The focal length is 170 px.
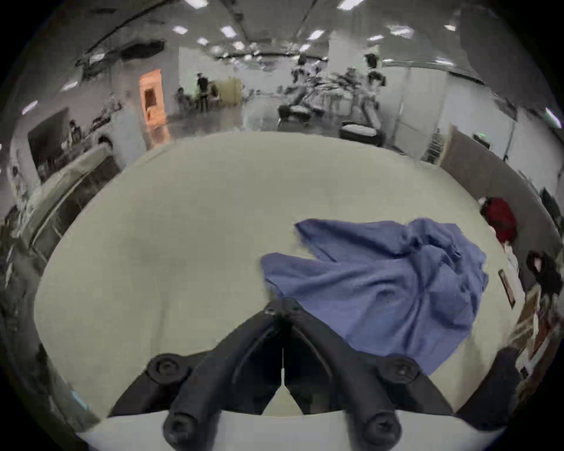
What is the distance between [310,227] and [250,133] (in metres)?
0.662

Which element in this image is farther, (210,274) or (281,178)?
(281,178)

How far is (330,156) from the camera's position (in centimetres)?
53.3

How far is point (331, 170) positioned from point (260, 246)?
0.331 m

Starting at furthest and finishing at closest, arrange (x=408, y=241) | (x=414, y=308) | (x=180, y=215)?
(x=180, y=215)
(x=408, y=241)
(x=414, y=308)

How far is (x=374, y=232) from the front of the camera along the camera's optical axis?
26.1 centimetres

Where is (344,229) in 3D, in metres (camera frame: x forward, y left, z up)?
(0.264, -0.103, -0.005)

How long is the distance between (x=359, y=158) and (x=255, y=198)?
44.9 cm

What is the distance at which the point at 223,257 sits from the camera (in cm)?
24.1

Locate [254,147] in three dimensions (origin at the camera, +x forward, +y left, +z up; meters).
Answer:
(0.570, 0.104, 0.293)

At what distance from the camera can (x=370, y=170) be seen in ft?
1.587

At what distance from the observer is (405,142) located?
2.290 metres

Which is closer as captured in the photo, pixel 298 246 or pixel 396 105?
pixel 298 246

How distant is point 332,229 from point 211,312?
0.720ft

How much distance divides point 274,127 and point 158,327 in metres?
3.189

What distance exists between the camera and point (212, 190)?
0.365 m

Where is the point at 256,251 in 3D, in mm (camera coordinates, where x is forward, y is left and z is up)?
(251, 39, -39)

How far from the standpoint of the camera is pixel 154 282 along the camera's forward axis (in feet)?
0.649

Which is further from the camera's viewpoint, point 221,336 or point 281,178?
point 281,178

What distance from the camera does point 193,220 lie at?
295 mm

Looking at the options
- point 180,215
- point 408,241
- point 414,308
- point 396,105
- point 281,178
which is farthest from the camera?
point 396,105

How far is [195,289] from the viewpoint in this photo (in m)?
0.201

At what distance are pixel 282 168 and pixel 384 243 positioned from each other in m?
0.326
